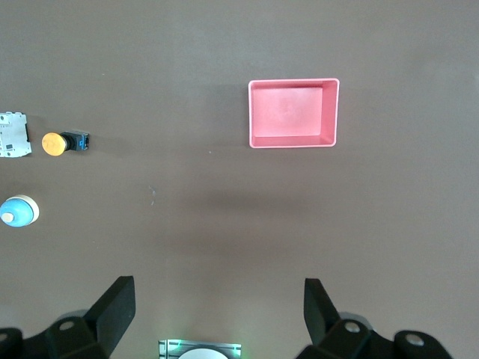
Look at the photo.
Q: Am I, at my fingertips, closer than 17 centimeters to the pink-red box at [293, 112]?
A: no
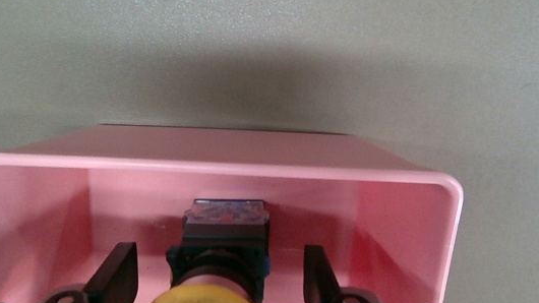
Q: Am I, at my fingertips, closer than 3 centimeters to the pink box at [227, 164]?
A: no
